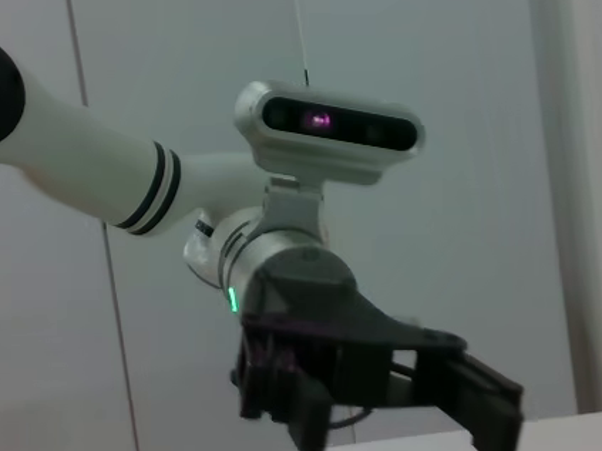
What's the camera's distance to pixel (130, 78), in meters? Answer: around 1.464 m
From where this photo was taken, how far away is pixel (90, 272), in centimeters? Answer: around 152.7 cm
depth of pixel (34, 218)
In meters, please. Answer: around 1.522 m
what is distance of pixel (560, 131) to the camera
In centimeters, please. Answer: around 134.9 cm
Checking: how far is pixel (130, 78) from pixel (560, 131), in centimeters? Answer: around 71.3 cm
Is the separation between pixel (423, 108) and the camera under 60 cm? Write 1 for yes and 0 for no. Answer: 0
